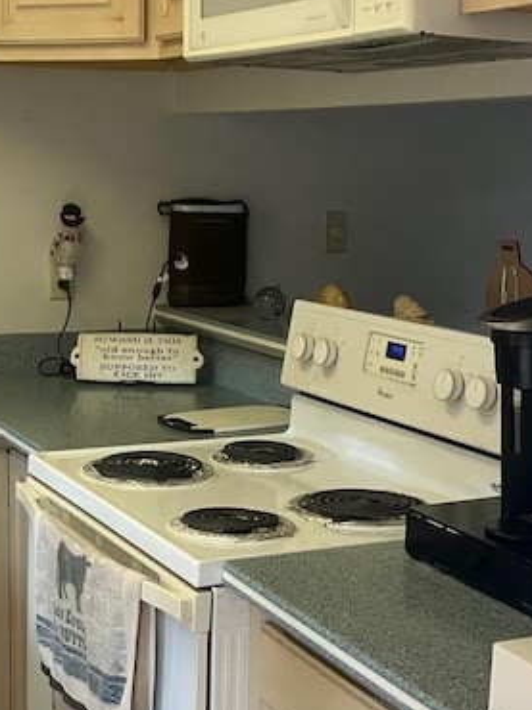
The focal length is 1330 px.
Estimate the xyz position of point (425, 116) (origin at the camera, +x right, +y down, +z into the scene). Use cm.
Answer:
(42, -64, 362)

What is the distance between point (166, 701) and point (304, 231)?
1.84 metres

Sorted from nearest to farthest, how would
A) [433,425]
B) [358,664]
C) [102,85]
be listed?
[358,664] → [433,425] → [102,85]

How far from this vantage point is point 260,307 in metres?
3.26

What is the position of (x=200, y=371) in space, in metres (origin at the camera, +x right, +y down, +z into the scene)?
(-0.16, 0.04, 3.21)

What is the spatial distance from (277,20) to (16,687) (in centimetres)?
154

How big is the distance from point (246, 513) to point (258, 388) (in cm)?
105

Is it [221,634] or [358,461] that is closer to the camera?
[221,634]

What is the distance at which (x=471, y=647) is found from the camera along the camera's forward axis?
4.83 feet

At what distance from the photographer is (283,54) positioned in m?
2.34

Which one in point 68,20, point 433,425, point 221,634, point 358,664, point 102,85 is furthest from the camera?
point 102,85

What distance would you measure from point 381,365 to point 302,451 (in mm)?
226

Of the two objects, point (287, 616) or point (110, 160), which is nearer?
point (287, 616)

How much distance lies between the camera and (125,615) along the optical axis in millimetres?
1913

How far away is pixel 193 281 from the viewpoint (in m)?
3.35

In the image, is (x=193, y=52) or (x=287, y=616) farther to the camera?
(x=193, y=52)

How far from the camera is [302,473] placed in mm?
2305

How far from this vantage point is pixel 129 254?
336cm

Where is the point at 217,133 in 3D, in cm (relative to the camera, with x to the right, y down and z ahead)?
(-12, -56, 340)

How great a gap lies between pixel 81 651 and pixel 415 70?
49.0 inches

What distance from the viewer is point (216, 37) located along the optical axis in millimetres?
2339

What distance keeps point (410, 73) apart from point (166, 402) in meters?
0.90

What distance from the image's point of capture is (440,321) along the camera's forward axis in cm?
362
